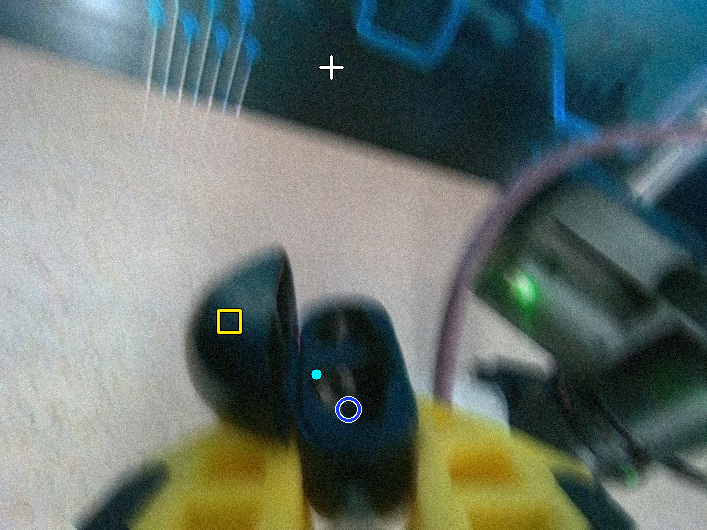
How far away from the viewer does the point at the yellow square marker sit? The point at the yellow square marker sits 6.5 centimeters from the camera.
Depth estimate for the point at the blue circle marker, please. The depth of the point at the blue circle marker is 7.4 centimeters.
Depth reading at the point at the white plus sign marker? The distance from the camera to the point at the white plus sign marker comes out to 57.5 centimeters.
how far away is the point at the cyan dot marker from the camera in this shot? The point at the cyan dot marker lies at roughly 7.7 centimeters from the camera.
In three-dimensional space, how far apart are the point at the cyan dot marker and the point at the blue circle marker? The estimated distance from the point at the blue circle marker to the point at the cyan dot marker is 0.8 centimeters.
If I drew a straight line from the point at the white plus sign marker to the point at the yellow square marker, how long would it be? The distance from the point at the white plus sign marker to the point at the yellow square marker is 57.8 centimeters.
